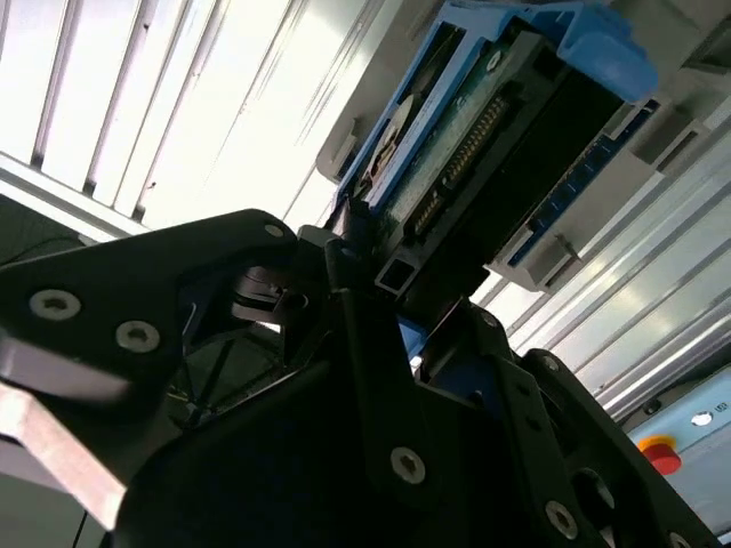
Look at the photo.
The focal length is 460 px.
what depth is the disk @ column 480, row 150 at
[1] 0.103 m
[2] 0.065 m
[1] 0.103 m
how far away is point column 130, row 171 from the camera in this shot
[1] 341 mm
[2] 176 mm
[1] 341 mm
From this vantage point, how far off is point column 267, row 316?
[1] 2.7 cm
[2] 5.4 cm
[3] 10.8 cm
[3] 10.8 cm
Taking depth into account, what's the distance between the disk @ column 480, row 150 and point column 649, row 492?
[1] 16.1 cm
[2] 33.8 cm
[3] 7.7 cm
[3] 7.7 cm
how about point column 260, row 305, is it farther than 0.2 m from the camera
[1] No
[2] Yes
[1] No
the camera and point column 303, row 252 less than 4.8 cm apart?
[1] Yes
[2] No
[2] No
